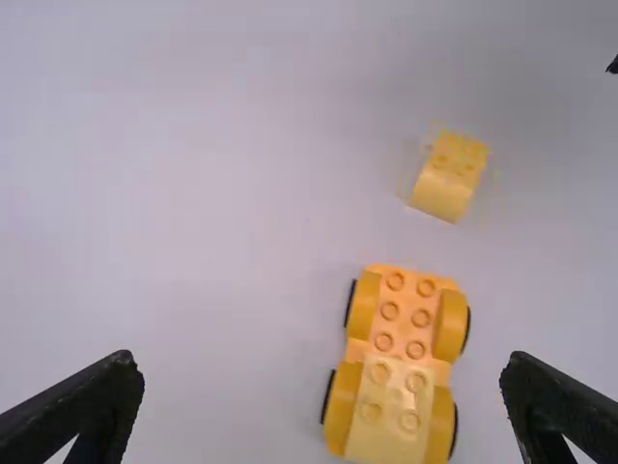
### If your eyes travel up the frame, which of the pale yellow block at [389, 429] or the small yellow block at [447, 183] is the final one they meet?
the small yellow block

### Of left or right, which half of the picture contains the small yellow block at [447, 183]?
right

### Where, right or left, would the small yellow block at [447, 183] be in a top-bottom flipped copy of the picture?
right

